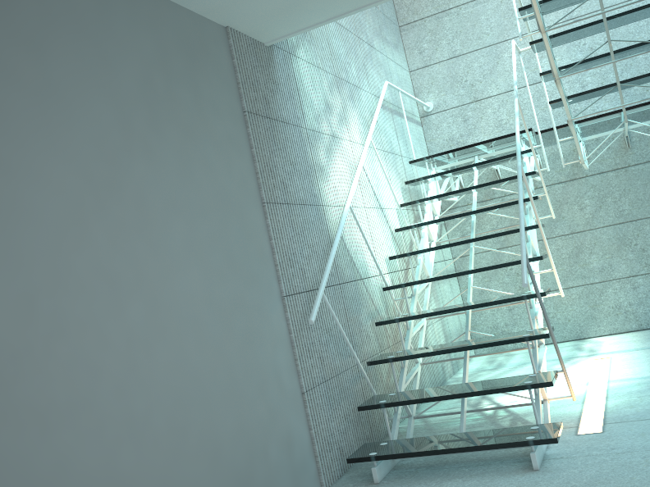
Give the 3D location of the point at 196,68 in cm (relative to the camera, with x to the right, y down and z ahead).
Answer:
(-50, -68, 280)

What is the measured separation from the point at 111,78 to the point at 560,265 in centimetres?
435

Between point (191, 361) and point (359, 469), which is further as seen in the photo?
point (359, 469)

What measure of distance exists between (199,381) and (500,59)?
440 centimetres

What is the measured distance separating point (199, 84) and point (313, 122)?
110cm

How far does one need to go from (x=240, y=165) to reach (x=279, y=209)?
32cm

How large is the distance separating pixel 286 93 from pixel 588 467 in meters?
2.11

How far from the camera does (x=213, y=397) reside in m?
2.42

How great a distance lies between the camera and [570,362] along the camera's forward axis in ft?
15.8

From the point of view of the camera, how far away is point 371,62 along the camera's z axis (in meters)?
5.11

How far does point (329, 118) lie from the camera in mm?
4045

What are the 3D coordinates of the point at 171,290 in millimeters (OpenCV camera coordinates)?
(-496, 152, 2326)

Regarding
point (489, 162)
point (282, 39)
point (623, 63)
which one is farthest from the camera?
point (623, 63)

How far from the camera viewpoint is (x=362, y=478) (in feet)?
10.1

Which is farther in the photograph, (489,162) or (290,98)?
(489,162)

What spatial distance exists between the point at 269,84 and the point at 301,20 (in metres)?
0.34

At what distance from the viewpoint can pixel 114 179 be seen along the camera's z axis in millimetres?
2176

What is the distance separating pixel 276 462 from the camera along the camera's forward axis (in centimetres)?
271

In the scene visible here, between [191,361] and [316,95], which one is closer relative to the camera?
[191,361]

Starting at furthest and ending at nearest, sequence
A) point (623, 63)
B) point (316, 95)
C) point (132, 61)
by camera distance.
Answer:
point (623, 63)
point (316, 95)
point (132, 61)

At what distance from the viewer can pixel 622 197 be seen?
18.3 ft

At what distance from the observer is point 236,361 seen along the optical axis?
2607mm

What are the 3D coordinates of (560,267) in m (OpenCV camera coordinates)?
(1.83, 0.19, 5.76)
